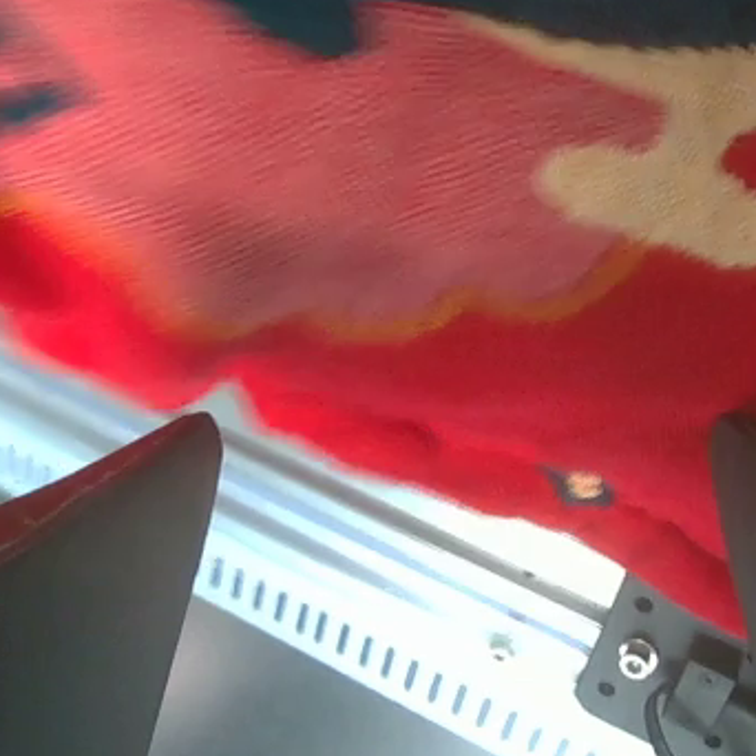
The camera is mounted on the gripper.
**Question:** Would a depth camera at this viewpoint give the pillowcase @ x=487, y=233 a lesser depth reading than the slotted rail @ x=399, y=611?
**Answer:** yes

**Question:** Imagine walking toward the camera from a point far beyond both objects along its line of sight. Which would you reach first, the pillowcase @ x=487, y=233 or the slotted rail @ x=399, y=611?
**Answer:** the slotted rail

